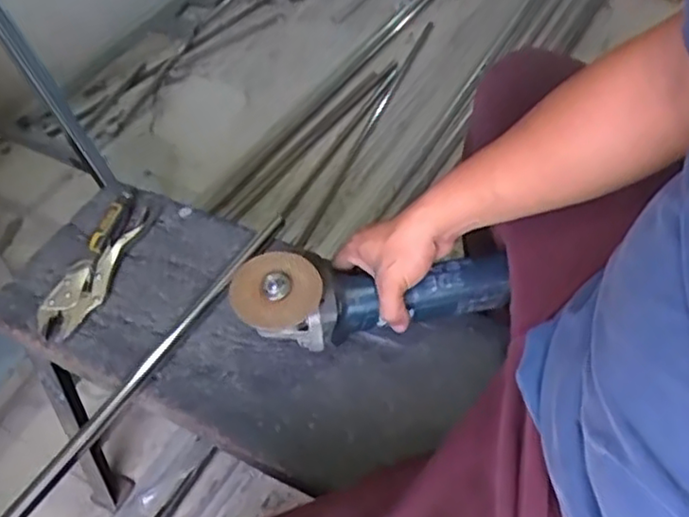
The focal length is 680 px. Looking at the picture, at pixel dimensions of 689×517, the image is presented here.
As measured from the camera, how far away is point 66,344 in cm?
75.3

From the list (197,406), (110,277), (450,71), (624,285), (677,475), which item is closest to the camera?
(677,475)

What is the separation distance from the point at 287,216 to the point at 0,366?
1.861 feet

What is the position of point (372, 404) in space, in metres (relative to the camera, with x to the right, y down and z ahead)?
(0.028, 0.146, 0.681)

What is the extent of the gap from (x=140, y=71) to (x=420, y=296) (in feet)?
3.605

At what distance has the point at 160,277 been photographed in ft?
2.615

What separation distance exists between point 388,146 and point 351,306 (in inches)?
31.20

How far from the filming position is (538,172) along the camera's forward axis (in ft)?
1.812

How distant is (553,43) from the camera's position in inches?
61.49

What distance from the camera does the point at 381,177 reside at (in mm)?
1370

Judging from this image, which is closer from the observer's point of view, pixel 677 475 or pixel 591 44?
pixel 677 475

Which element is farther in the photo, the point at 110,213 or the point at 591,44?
the point at 591,44

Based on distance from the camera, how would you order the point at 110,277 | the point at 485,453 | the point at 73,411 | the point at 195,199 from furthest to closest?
the point at 195,199, the point at 73,411, the point at 110,277, the point at 485,453

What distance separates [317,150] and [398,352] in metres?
0.792

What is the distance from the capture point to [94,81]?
1510 mm

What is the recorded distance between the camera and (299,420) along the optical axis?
671mm

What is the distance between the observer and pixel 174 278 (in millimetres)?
791

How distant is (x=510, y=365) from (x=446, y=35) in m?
1.195

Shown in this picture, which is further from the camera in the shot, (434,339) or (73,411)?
(73,411)

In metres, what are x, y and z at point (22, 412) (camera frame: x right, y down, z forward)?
(-0.543, 0.259, 1.146)

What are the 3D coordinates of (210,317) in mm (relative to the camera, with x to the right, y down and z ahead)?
(-147, 65, 750)

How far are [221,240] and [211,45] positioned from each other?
905 millimetres

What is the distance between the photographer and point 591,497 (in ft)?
1.194
